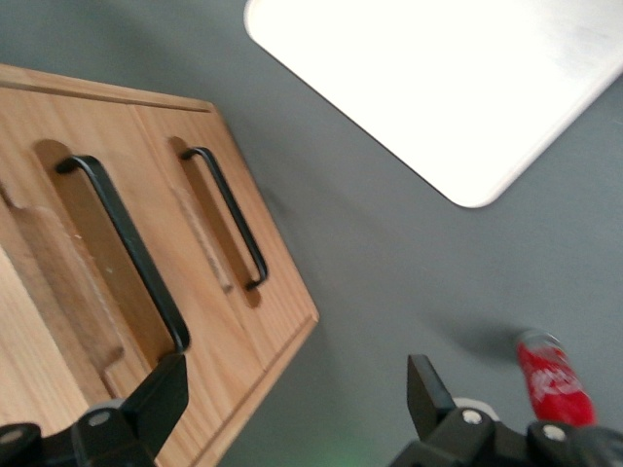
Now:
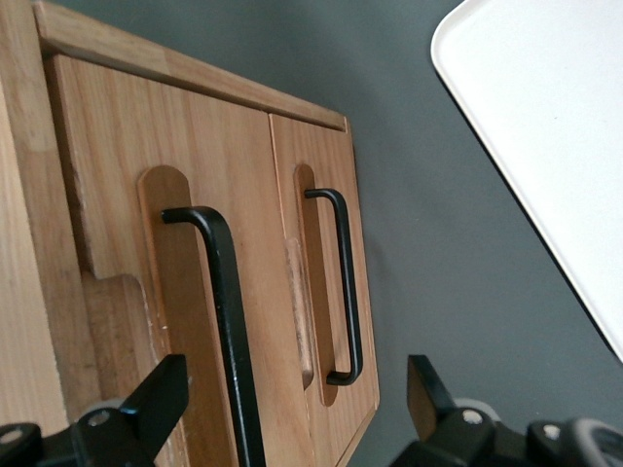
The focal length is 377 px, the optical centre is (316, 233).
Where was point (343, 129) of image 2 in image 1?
[208, 111]
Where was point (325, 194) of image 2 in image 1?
[195, 151]
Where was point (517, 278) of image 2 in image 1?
[371, 174]
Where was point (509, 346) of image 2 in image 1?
[386, 227]
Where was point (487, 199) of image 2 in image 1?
[328, 125]
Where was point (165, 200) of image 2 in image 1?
[55, 161]
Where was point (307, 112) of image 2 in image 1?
[167, 101]
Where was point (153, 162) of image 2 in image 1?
[38, 139]
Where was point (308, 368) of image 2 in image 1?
[227, 283]
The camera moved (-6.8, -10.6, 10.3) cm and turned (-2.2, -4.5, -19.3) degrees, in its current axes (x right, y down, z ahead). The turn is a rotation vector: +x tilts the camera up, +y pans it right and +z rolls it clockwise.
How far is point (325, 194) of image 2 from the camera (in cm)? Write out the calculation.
In image 1: (195, 151)
Lens distortion: small
Corrected for the turn = (195, 151) rotated by (2.2, 4.5, 19.3) degrees = (261, 107)
Parallax in y = 107 - 194 = -87 px
Pixels from centre = 107 - 233 = -126 px
Depth = (focal length * move down - pixels from centre * move ahead) / parallax = (377 * (-10.6) - (-126) * 10.3) / (-87) = (-3996.2 - (-1297.8)) / (-87) = -2698.4 / (-87) = 31.0 cm
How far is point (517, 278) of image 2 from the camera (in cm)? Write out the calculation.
In image 1: (371, 174)
Lens distortion: small
Corrected for the turn = (371, 174) rotated by (2.2, 4.5, 19.3) degrees = (421, 185)
Parallax in x = 421 - 517 = -96 px
Pixels from centre = 421 - 316 = 105 px
Depth = (focal length * move right - pixels from centre * move ahead) / parallax = (377 * (-6.8) - 105 * 10.3) / (-96) = (-2563.6 - 1081.5) / (-96) = -3645.1 / (-96) = 38.0 cm
